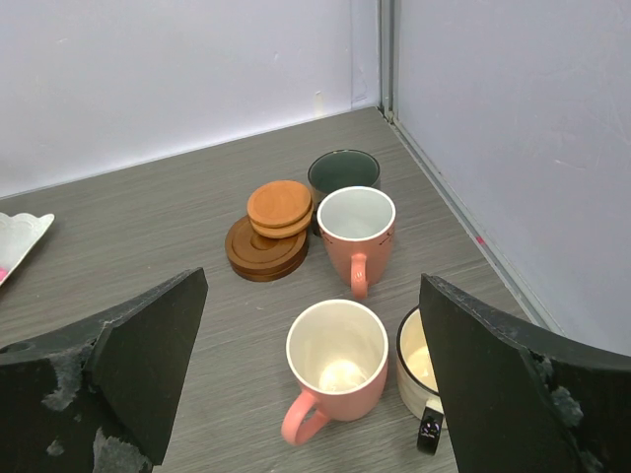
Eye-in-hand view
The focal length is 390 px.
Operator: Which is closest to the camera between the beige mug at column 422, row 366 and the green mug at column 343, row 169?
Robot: The closer one is the beige mug.
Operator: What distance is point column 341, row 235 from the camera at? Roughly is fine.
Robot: It's 45 cm away.
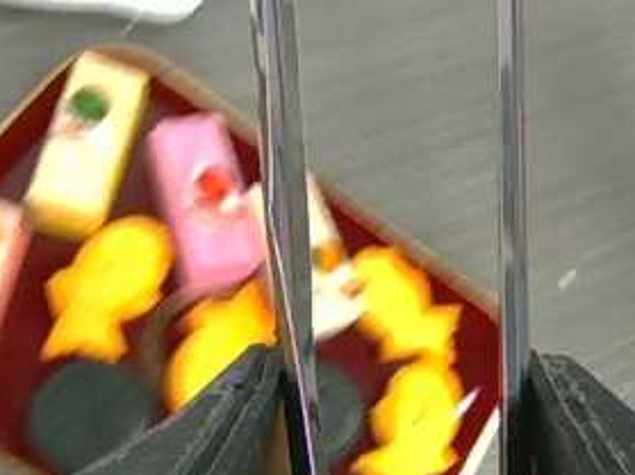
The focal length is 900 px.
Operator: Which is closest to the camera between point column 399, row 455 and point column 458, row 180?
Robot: The closer one is point column 399, row 455.
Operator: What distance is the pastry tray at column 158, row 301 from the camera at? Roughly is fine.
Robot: It's 38 cm away.
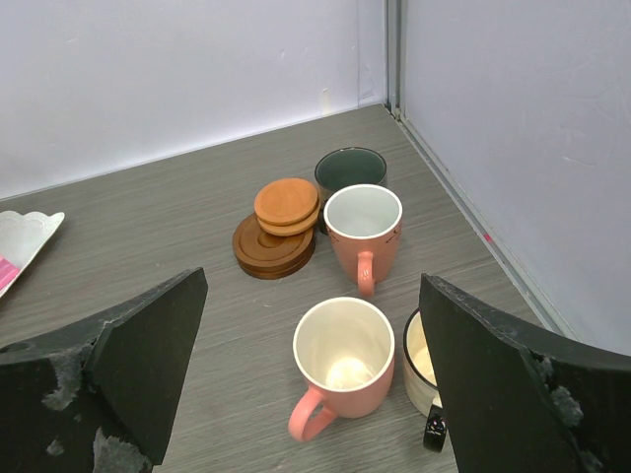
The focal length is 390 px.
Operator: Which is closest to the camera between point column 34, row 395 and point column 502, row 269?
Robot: The closer one is point column 34, row 395.
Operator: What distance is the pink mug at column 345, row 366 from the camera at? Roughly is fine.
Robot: It's 38 cm away.
